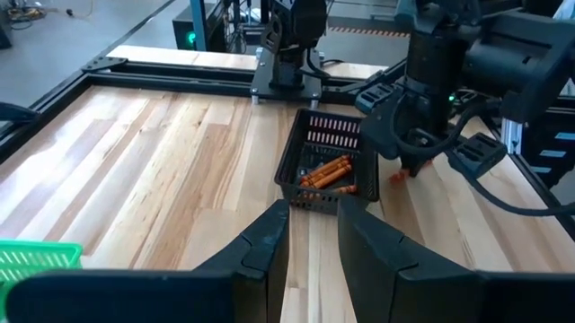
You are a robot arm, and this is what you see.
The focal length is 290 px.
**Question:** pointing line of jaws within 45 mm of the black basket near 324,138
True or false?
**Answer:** False.

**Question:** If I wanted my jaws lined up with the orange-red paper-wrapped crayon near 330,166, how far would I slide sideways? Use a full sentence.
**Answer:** To line the gripper up with the orange-red paper-wrapped crayon near 330,166, it needs to move 44 mm to the right.

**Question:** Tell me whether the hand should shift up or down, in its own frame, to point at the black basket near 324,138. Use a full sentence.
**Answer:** In the tool frame, the vertical direction toward the black basket near 324,138 is down.

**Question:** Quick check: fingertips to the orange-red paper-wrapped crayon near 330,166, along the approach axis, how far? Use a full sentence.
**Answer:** The forward offset of the orange-red paper-wrapped crayon near 330,166 from the gripper's fingertips along the tool axis is 276 mm.

